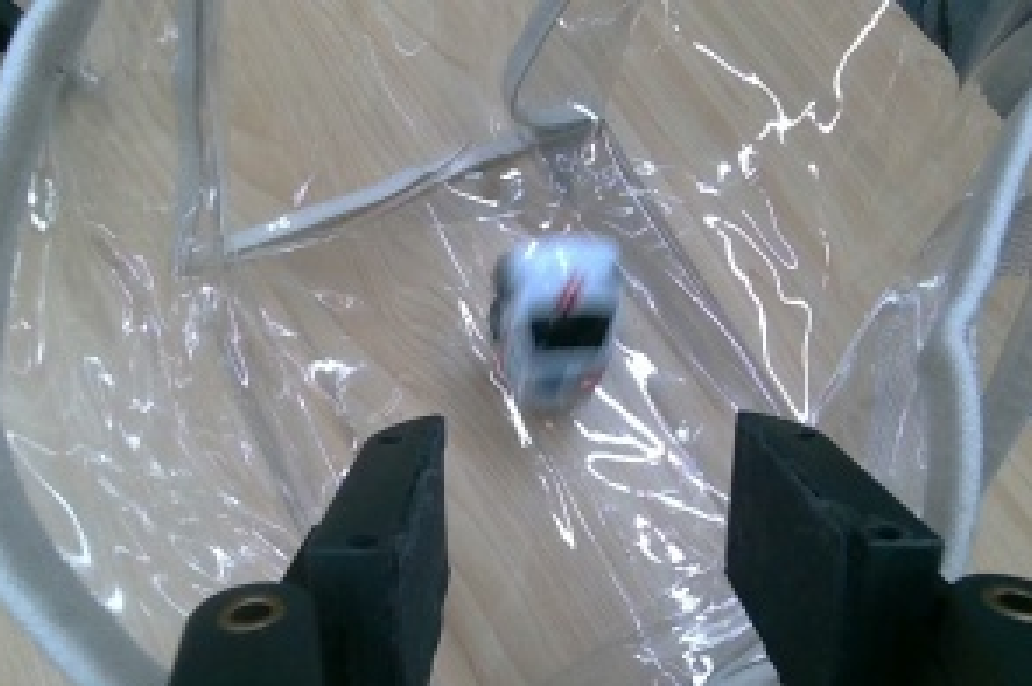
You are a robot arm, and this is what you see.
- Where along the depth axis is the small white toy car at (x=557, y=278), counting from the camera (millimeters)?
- 258 millimeters
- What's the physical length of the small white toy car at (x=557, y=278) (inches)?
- 2.7 inches
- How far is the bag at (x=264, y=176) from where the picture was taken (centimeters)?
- 32.7 centimeters
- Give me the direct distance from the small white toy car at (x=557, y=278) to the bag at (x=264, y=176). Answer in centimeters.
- 15.3 centimeters
